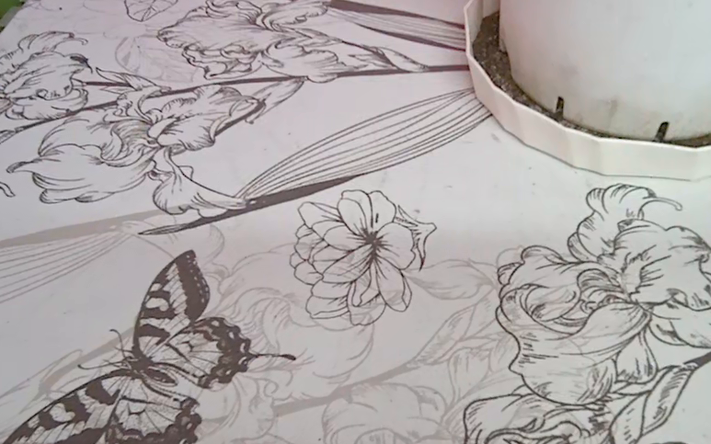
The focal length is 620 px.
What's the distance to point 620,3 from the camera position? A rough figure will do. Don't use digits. Twenty-three centimetres.
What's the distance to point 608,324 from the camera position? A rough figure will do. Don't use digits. Twenty-one centimetres.
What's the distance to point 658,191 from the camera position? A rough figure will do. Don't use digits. Twenty-five centimetres.
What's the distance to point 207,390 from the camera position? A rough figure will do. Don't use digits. Twenty-one centimetres.
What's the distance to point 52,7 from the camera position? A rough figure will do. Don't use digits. Thirty-nine centimetres.
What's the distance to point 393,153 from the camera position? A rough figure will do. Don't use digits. Twenty-eight centimetres.
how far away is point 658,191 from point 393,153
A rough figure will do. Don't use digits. Twelve centimetres.
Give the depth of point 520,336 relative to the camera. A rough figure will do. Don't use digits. Twenty-one centimetres.
